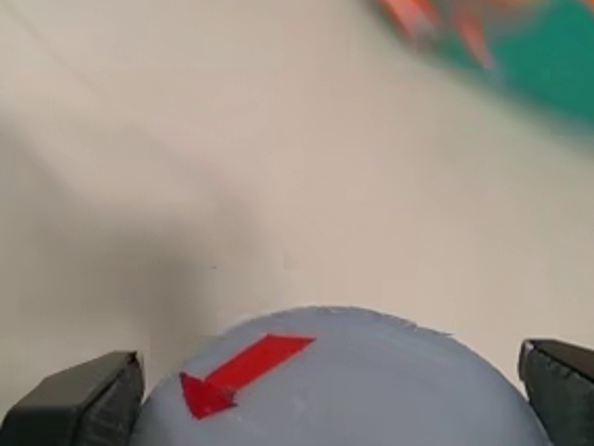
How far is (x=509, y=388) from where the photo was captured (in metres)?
0.096

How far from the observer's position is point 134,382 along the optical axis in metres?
0.094

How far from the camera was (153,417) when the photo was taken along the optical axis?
9.0 cm

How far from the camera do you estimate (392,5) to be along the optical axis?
537 mm
